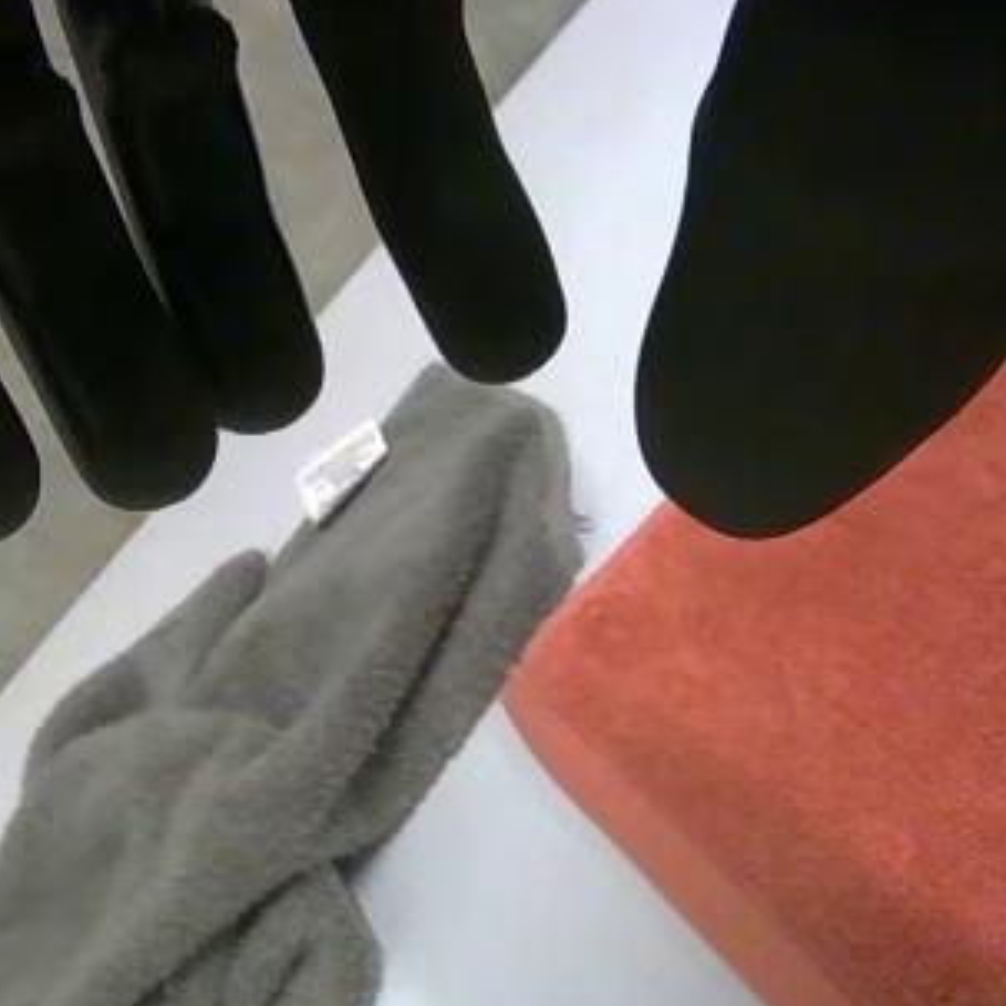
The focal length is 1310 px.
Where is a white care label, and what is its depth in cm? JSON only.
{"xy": [343, 466], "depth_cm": 57.5}
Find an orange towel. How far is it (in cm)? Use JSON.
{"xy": [1001, 755], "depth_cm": 28.9}
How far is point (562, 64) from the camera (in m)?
0.76
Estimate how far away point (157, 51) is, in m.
0.14
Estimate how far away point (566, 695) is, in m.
0.40
